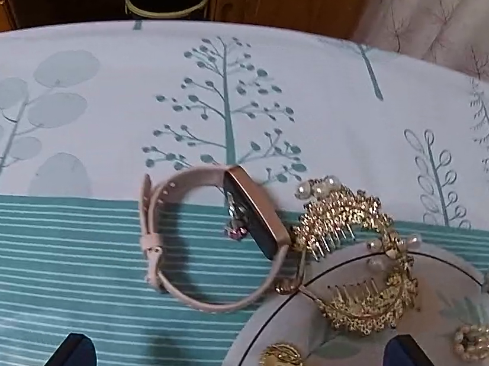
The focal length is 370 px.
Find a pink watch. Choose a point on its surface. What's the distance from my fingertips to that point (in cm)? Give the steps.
Where the fingertips would meet: at (235, 332), depth: about 13.1 cm
Pink watch: at (252, 209), depth: about 15.5 cm
Ahead = object depth - fingertip depth = 15.5 - 13.1 = 2.4 cm
Right of the fingertips: about 0.7 cm
Down from the fingertips: about -4.7 cm
Straight-line distance = sqrt(ahead^2 + right^2 + down^2) = sqrt(2.4^2 + 0.7^2 + (-4.7)^2) = 5.3 cm
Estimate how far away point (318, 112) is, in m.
0.207
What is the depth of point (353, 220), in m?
0.182
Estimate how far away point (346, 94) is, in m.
0.217
